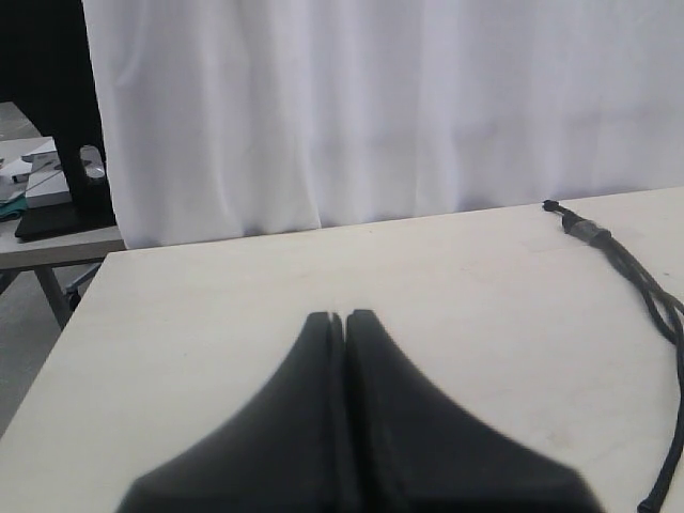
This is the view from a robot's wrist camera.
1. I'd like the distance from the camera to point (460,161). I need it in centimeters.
Somewhere near 69.7 cm.
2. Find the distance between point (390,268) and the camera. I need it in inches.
23.3 in from the camera.
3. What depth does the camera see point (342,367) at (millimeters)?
About 108 mm.
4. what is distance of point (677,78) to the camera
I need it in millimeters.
That's 694 mm.
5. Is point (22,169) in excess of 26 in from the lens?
yep
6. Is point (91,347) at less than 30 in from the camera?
yep
